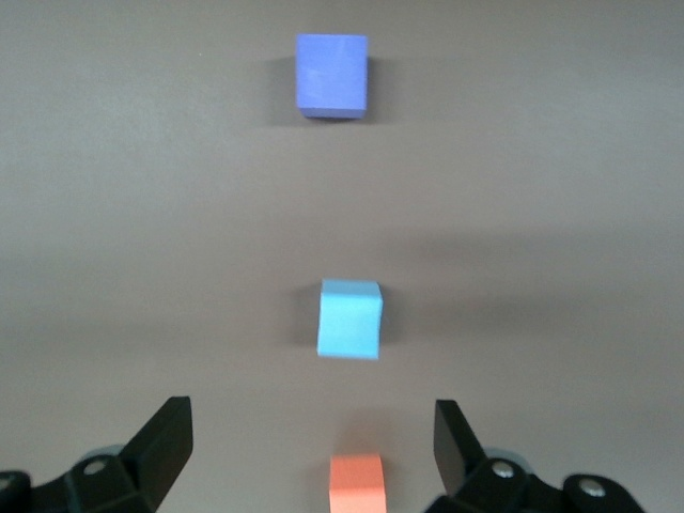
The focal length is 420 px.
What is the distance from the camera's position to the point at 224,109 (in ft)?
1.35

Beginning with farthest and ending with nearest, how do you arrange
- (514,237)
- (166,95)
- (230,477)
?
(230,477), (514,237), (166,95)

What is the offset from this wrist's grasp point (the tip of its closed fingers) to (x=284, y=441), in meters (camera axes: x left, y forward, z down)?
(0.060, 0.326, 0.159)

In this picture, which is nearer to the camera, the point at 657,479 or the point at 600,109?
the point at 600,109

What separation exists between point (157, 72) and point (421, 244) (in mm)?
318

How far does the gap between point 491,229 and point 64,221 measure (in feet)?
1.48

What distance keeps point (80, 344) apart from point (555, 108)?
570 mm

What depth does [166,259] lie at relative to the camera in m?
0.44

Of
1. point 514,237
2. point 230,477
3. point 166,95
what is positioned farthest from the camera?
point 230,477

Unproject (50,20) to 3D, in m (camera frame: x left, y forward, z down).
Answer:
(0.281, 0.393, -0.227)

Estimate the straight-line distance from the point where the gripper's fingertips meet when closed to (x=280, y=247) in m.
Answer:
0.29

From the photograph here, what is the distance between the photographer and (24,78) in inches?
15.84

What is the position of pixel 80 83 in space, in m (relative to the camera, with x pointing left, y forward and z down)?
(0.261, 0.405, -0.172)

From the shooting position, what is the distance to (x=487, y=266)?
45.1 centimetres

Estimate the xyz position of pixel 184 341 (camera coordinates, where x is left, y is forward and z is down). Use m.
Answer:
(0.179, 0.461, 0.093)

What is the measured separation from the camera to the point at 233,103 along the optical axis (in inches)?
16.19

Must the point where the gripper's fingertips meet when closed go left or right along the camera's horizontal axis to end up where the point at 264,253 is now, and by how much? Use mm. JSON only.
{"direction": "left", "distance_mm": 75}

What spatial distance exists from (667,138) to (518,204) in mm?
166

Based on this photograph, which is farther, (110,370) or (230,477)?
(230,477)

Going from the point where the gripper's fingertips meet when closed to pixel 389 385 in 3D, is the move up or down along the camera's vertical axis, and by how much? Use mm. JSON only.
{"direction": "down", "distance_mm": 87}

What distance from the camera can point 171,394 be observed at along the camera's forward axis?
47.4 centimetres

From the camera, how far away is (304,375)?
0.47 metres

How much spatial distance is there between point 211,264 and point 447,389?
0.993ft

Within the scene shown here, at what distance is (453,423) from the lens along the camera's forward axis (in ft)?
0.42

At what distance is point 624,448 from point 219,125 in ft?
1.97

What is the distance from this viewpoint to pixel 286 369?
47.1 centimetres

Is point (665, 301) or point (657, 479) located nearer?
point (665, 301)
